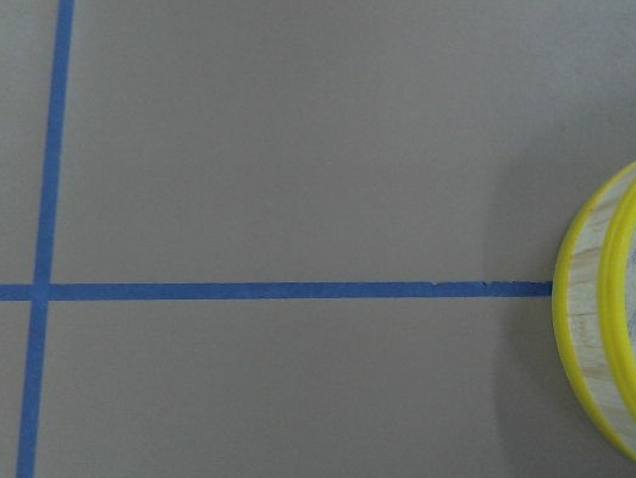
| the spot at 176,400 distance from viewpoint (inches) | 13 |
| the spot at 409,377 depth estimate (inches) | 13 |
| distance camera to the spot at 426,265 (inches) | 14 |
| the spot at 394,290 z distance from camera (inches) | 14 |
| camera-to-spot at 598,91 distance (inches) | 14 |
